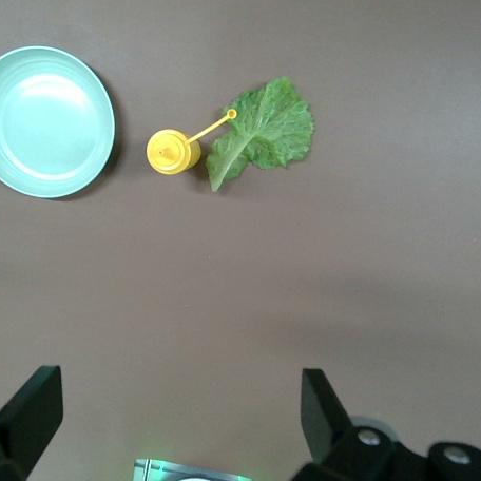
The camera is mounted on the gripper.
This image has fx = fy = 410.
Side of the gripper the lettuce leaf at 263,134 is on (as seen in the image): right
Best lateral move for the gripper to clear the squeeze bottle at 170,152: right.
